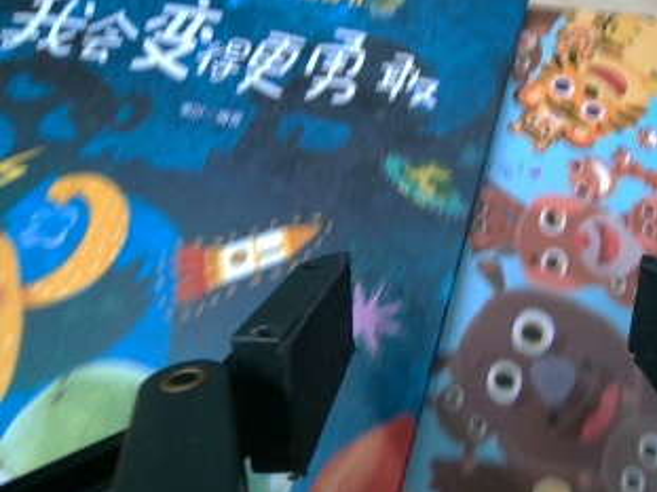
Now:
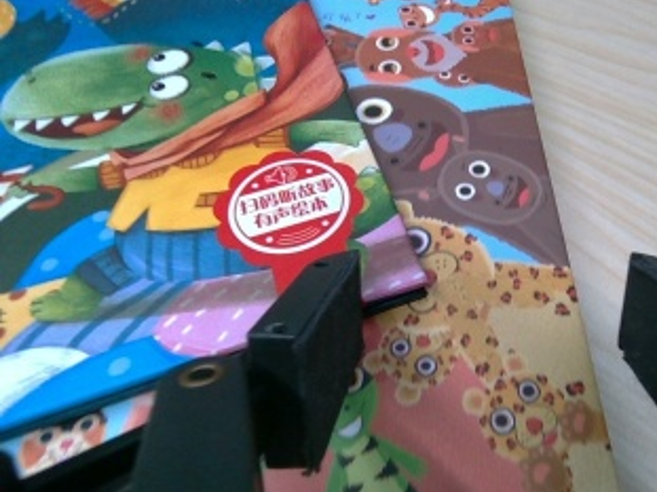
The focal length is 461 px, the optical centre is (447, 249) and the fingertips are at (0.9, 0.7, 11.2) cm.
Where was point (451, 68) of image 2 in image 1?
[626, 274]
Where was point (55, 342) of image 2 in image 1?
out of view
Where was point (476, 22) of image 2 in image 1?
out of view
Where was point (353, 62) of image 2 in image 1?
[512, 245]
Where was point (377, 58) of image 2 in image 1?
[540, 243]
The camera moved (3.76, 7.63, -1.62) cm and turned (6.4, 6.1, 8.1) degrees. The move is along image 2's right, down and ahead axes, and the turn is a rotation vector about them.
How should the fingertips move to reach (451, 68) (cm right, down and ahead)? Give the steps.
Match in image 1: (626, 274)
Lens distortion: small
Without the rotation = (626, 274) rotated by (-6.4, -6.1, -8.1) degrees = (578, 303)
Disparity in y = 303 - 68 = 235 px
Pixels from centre = 303 - 249 = 54 px
Depth = (focal length * move down - pixels from centre * move ahead) / disparity = (461 * 7.63 - 54 * (-1.62)) / 235 = (3517.43 - (-87.48)) / 235 = 3604.91 / 235 = 15.3 cm
Right of the camera = (x - centre x) * depth / focal length = (451 - 447) * 15.3 / 461 = 0.1 cm
Down from the camera = (y - centre y) * depth / focal length = (68 - 249) * 15.3 / 461 = -6.0 cm
Offset = (right, down, depth) - fingertips = (0.1, -6.0, 15.3) - (0.9, 0.7, 11.2) = (-0.8, -6.7, 4.1) cm
Would closing now pinch that exact spot? no
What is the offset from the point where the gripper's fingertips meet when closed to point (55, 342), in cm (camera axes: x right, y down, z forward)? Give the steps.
Match in image 1: out of view, so can't triangulate
Depth by eye: about 9.3 cm
Right of the camera = (x - centre x) * depth / focal length = (55 - 447) * 9.3 / 461 = -7.9 cm
Down from the camera = (y - centre y) * depth / focal length = (342 - 249) * 9.3 / 461 = 1.9 cm
Offset = (right, down, depth) - fingertips = (-7.9, 1.9, 9.3) - (0.9, 0.7, 11.2) = (-8.8, 1.2, -1.9) cm
Would closing now pinch that exact spot? no
